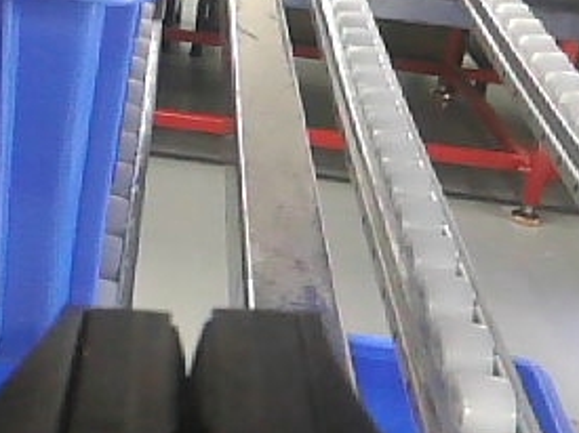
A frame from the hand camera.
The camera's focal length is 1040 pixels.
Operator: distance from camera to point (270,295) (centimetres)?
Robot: 44.2 centimetres.
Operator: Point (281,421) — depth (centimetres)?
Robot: 9.6 centimetres.
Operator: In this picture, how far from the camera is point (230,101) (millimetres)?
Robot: 660 millimetres.
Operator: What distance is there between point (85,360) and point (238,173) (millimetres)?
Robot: 447 millimetres.
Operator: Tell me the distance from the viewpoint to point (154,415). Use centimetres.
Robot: 9.8 centimetres.
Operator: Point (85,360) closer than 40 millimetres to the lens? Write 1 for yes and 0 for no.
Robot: 0
